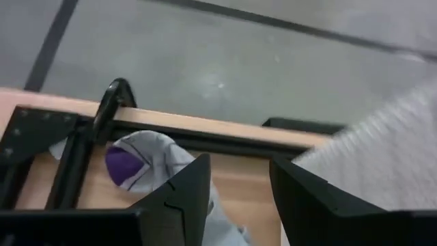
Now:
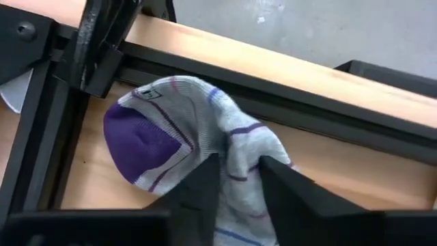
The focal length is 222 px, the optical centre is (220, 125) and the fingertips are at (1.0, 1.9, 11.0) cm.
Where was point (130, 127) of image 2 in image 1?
[119, 156]
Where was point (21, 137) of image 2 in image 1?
[61, 170]
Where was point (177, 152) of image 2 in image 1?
[142, 168]
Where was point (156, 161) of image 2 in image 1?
[133, 173]
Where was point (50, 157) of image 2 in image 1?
[75, 178]
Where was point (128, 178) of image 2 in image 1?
[116, 183]
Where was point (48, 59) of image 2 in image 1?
[76, 131]
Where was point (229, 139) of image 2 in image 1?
[169, 160]
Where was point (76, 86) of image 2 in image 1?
[91, 140]
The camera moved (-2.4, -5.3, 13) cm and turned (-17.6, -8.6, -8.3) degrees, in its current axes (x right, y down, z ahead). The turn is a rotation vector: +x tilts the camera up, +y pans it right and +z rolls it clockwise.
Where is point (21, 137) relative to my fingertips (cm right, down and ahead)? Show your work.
Same point in image 1: (61, 170)
Lens distortion: small
Without the rotation = (61, 170) rotated by (17.6, 8.6, 8.3) degrees = (107, 81)
Parallax in x = 107 - 21 = 86 px
Pixels from centre = 107 - 220 = -113 px
Depth = (focal length × move right - pixels from centre × move ahead) / parallax = (222 × (-2.4) - (-113) × 13) / 86 = (-532.8 - (-1469)) / 86 = 936.2 / 86 = 10.9 cm
Right of the camera = (x - centre x) × depth / focal length = (21 - 220) × 10.9 / 222 = -9.8 cm
Down from the camera = (y - centre y) × depth / focal length = (137 - 125) × 10.9 / 222 = 0.6 cm
Offset = (right, down, depth) - fingertips = (-9.8, 0.6, 10.9) - (1.0, 1.9, 11.0) = (-10.8, -1.3, -0.1) cm
If I closed now, would that point be between the fingertips? no
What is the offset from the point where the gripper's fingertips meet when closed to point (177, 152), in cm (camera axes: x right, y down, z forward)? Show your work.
Same point in image 1: (142, 168)
Lens distortion: small
Without the rotation = (142, 168) rotated by (17.6, 8.6, 8.3) degrees = (178, 90)
Parallax in y = 90 - 152 = -62 px
Pixels from centre = 90 - 125 = -35 px
Depth = (focal length × move down - pixels from centre × move ahead) / parallax = (222 × (-5.3) - (-35) × 13) / (-62) = (-1176.6 - (-455)) / (-62) = -721.6 / (-62) = 11.6 cm
Right of the camera = (x - centre x) × depth / focal length = (177 - 220) × 11.6 / 222 = -2.2 cm
Down from the camera = (y - centre y) × depth / focal length = (152 - 125) × 11.6 / 222 = 1.4 cm
Offset = (right, down, depth) - fingertips = (-2.2, 1.4, 11.6) - (1.0, 1.9, 11.0) = (-3.2, -0.5, 0.6) cm
If I closed now, would that point be between the fingertips? maybe
